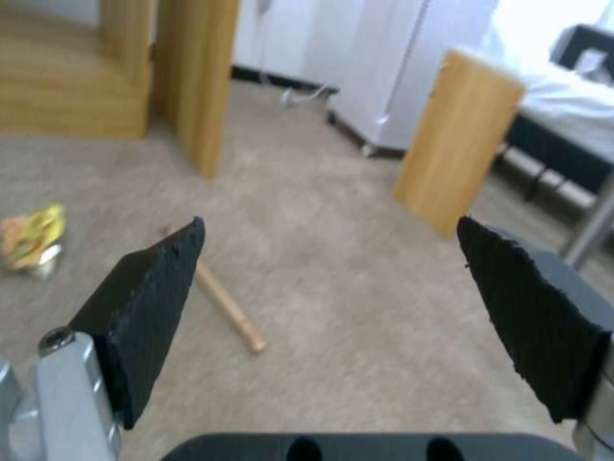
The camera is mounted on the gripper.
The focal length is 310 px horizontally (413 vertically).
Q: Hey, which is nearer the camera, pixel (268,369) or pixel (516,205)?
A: pixel (268,369)
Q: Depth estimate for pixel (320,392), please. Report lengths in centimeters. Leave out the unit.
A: 43.5
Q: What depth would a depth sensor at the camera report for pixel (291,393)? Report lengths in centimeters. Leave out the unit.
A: 41.8
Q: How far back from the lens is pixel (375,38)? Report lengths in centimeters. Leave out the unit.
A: 120.6
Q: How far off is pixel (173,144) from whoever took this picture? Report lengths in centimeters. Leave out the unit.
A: 77.7
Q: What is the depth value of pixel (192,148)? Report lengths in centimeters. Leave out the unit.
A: 73.5
